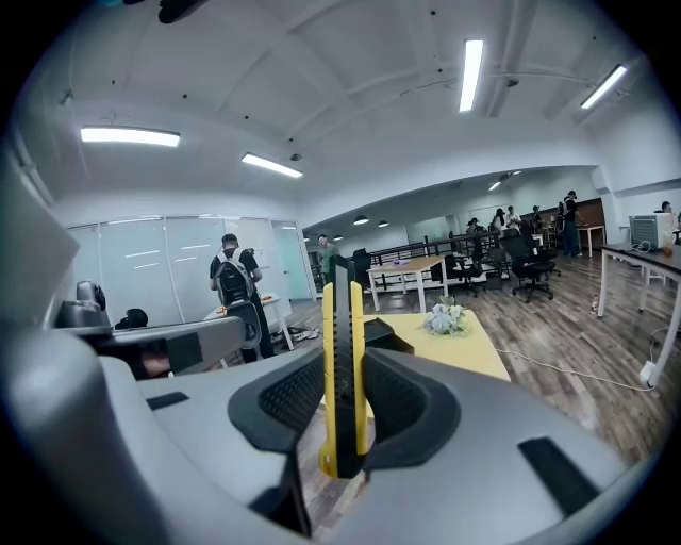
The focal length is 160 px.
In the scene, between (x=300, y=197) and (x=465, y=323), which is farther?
(x=300, y=197)

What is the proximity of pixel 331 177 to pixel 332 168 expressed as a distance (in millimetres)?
220

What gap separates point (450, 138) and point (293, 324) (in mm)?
4941

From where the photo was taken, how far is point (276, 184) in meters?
3.720

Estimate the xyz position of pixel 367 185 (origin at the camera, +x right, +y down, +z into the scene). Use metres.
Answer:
(0.520, -1.956, 3.394)

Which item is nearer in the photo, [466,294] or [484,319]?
[484,319]

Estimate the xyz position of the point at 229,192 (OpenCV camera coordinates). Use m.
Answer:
(-2.362, -1.627, 2.686)

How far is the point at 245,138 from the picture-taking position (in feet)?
6.950

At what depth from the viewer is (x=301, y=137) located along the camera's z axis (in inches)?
105.88

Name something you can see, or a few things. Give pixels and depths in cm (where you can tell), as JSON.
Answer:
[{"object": "box", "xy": [382, 334], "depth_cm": 51.2}, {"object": "yellow-and-black utility knife", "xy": [344, 362]}]

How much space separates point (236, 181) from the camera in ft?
9.214

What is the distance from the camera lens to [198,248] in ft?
7.084

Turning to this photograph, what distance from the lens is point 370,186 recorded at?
132.62 inches

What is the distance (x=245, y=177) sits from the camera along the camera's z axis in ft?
9.661

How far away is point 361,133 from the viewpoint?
278.9cm

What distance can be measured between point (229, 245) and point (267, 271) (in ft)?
6.315

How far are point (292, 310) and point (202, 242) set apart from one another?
8.480 feet

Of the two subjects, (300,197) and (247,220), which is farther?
(300,197)
